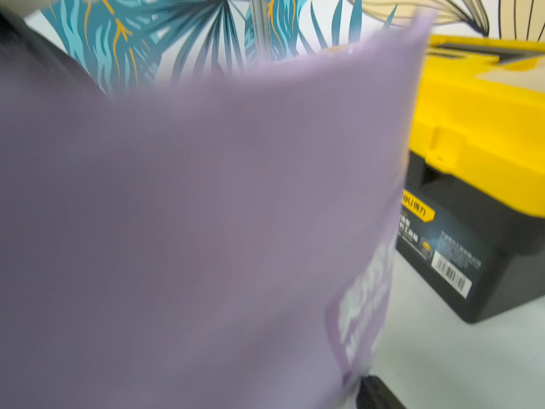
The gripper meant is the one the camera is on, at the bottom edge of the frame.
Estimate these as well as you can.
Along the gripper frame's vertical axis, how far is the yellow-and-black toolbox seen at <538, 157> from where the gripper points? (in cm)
The TCP, moving up or down in the end effector's frame to center on the yellow-and-black toolbox seen at <538, 157>, needs to go 5.6 cm up.
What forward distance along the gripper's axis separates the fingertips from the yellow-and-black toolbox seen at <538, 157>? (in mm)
The yellow-and-black toolbox seen at <538, 157> is 95 mm ahead.
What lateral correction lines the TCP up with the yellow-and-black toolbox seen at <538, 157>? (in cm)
For the yellow-and-black toolbox seen at <538, 157>: 14.9 cm to the right.
